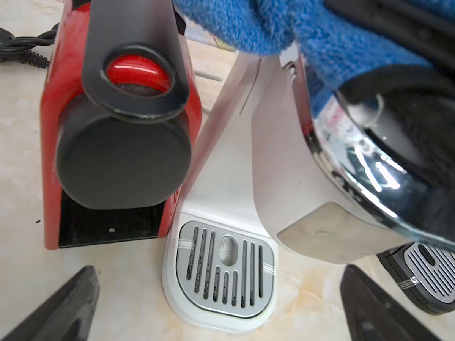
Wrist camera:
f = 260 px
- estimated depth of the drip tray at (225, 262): 25.4 centimetres
